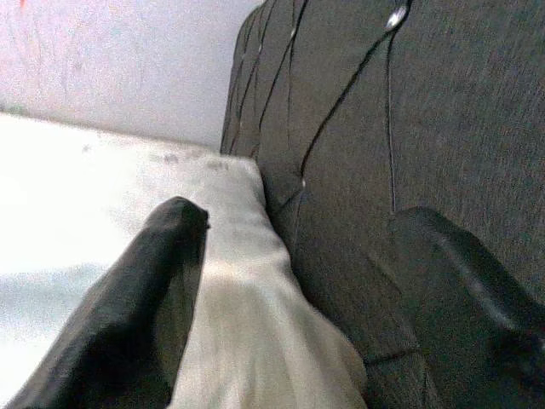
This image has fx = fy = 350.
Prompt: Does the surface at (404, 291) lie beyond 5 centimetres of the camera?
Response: yes

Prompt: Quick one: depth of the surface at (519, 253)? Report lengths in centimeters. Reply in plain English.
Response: Maybe 13.9 centimetres.

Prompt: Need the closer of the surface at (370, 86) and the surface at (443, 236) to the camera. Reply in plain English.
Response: The surface at (443, 236) is in front.

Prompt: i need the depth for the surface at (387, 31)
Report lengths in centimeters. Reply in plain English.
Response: Roughly 26.4 centimetres.

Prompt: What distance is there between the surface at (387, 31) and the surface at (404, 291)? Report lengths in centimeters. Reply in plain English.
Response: They're about 23.6 centimetres apart.

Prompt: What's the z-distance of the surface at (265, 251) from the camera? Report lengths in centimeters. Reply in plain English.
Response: Depth: 27.0 centimetres.

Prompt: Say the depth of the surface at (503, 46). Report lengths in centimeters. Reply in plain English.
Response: The depth is 16.3 centimetres.

